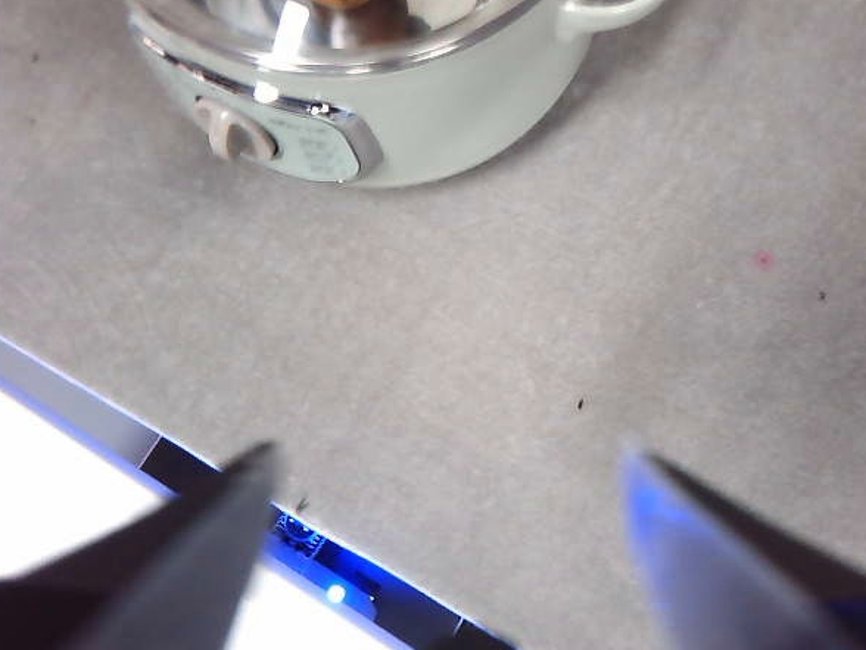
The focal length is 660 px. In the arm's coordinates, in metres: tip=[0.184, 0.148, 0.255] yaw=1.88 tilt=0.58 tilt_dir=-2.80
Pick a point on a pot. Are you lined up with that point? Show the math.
Pot: at (398, 89)
Going straight down, the gripper lands at: (471, 475)
Error right in the image ~ -0.030 m
Error up in the image ~ 0.153 m
Image right, in the arm's axes = (cos(yaw), sin(yaw)) = (cos(1.88), sin(1.88)) = (-0.304, 0.953)
Image up, in the arm's axes = (-sin(yaw), cos(yaw)) = (-0.953, -0.304)
Move = error right * image right + error up * image up = -0.030 * (-0.304, 0.953) + 0.153 * (-0.953, -0.304) = (-0.137, -0.075) m
Goal = tip + move = (0.184, 0.148) + (-0.137, -0.075) = (0.047, 0.073) m
Length of the move = sqrt((-0.137)**2 + (-0.075)**2) = 0.156 m
Lined up (within 0.02 m)? 0.156 >= 0.02, so no
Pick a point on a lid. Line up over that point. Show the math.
Lid: at (355, 25)
Going straight down, the gripper lands at: (471, 475)
Error right in the image ~ -0.061 m
Error up in the image ~ 0.226 m
Image right, in the arm's axes = (cos(yaw), sin(yaw)) = (cos(1.88), sin(1.88)) = (-0.304, 0.953)
Image up, in the arm's axes = (-sin(yaw), cos(yaw)) = (-0.953, -0.304)
Move = error right * image right + error up * image up = -0.061 * (-0.304, 0.953) + 0.226 * (-0.953, -0.304) = (-0.197, -0.127) m
Goal = tip + move = (0.184, 0.148) + (-0.197, -0.127) = (-0.013, 0.021) m
Length of the move = sqrt((-0.197)**2 + (-0.127)**2) = 0.234 m
Lined up before the move (within 0.02 m)? 0.234 >= 0.02, so no
